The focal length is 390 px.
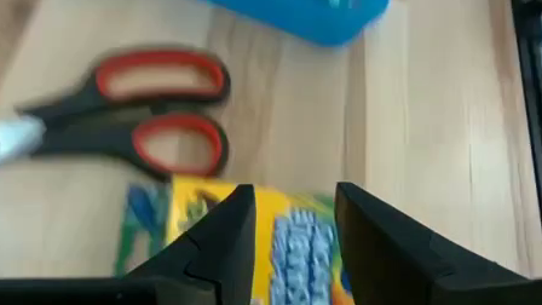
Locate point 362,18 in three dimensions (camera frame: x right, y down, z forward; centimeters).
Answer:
(5.8, -8.5, 24.5)

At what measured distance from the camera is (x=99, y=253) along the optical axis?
0.186 m

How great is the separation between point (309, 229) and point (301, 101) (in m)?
0.091

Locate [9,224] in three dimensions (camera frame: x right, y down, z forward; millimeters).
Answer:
(-120, 33, 176)

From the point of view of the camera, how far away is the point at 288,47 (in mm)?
261

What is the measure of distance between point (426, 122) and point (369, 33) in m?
0.078

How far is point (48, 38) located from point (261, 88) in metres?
0.125

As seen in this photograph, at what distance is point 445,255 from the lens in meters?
0.067

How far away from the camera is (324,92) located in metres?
0.260

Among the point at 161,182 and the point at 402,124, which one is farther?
the point at 402,124

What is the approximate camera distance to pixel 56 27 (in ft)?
0.694

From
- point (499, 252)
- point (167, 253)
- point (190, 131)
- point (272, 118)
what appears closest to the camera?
point (167, 253)

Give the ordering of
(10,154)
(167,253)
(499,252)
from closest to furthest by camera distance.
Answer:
(167,253), (10,154), (499,252)

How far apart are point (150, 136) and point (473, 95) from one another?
0.246m

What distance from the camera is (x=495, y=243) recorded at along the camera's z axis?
0.268m

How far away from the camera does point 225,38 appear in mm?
247

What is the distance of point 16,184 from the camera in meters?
0.182

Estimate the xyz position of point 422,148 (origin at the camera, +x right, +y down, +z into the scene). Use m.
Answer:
(0.105, -0.003, 0.273)

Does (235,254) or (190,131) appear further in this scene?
(190,131)

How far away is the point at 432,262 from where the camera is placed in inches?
2.55

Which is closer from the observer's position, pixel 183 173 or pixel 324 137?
pixel 183 173

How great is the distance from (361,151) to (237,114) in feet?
0.275

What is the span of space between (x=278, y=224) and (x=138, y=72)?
0.382 feet
